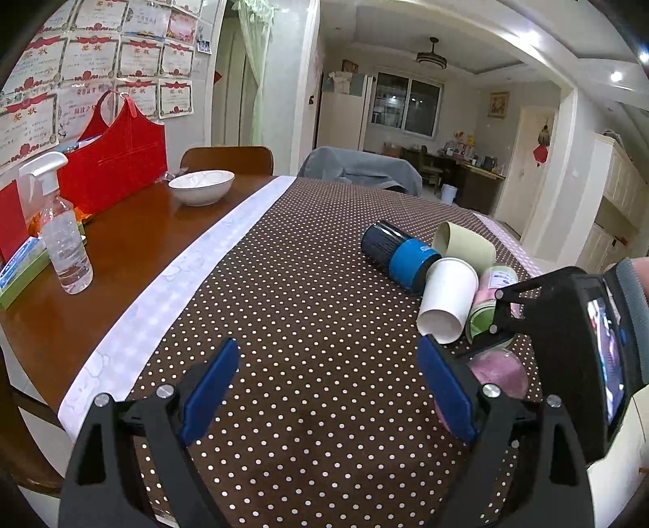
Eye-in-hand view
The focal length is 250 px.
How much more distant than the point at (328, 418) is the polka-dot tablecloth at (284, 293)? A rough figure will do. 5 inches.
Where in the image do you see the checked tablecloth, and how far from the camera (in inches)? Not visible.
